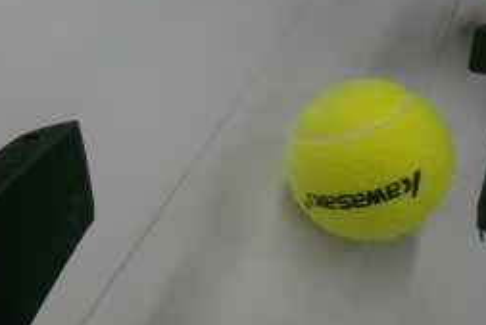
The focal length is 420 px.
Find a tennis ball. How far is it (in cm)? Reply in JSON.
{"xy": [371, 156], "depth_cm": 14.6}
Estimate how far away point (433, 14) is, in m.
0.30
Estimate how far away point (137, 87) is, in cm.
21.2
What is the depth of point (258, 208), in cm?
19.3
